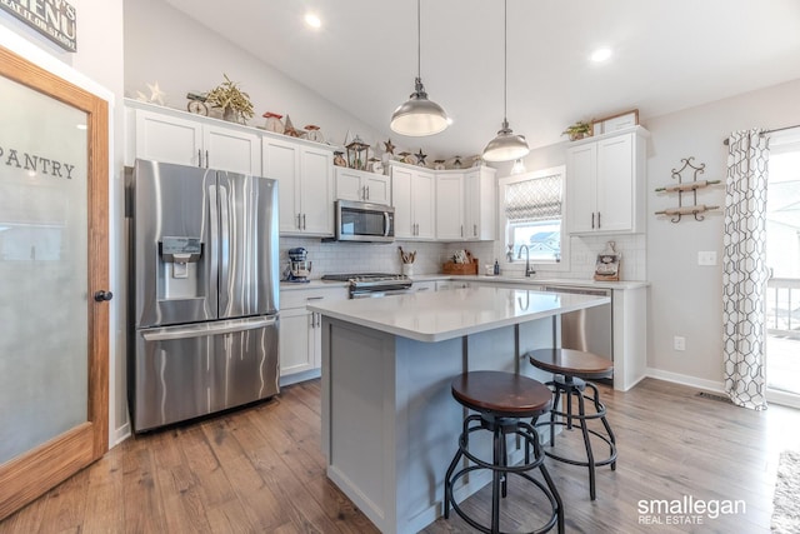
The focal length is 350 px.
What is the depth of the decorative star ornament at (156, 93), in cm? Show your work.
Endpoints: (157, 82), (157, 104)
Actual size ≈ 18.4 cm
Size in pixels = 104 − 82 = 22 px
Distance = focal length × actual size / size in pixels = 350 × 18.4 / 22 = 292.7 cm
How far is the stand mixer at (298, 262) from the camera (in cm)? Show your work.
Endpoints: (299, 246), (300, 281)
Actual size ≈ 36.3 cm
Size in pixels = √((300 − 299)² + (281 − 246)²) = 35 px
Distance = focal length × actual size / size in pixels = 350 × 36.3 / 35 = 363.0 cm
